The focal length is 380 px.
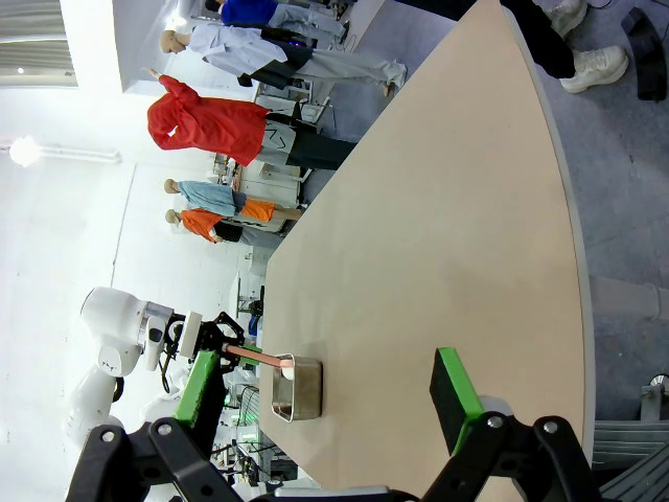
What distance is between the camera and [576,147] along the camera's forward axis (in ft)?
3.556

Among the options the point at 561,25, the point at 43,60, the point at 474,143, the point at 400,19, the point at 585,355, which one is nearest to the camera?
the point at 585,355

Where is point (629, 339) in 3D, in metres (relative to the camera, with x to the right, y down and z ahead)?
(0.827, 0.230, 0.822)

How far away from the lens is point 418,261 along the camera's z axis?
1.373 ft

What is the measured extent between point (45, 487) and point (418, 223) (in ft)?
19.029

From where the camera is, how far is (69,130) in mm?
4175

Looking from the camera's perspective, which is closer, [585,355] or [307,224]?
[585,355]

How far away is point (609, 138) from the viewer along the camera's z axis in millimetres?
951

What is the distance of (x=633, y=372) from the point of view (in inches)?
30.98

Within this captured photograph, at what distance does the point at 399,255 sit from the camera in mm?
461

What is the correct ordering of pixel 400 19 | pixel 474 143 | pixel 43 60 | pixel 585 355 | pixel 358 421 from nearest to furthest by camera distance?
pixel 585 355, pixel 474 143, pixel 358 421, pixel 400 19, pixel 43 60

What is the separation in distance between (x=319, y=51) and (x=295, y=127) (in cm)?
57.4

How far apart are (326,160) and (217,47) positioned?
107.8cm

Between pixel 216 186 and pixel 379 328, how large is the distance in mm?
3939

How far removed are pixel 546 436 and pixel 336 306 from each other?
56.2 cm

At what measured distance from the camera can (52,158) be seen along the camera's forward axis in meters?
4.223

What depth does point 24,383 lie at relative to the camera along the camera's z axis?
11.546 feet

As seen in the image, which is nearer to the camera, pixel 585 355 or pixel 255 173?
pixel 585 355

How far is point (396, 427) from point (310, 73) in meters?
2.411

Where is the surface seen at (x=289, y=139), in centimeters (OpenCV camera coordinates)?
(-32.0, -80.4, 249.1)

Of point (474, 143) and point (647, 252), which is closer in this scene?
point (474, 143)

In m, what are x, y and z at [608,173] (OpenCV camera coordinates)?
(0.859, -0.266, 0.956)

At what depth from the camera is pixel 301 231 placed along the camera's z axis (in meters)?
0.938
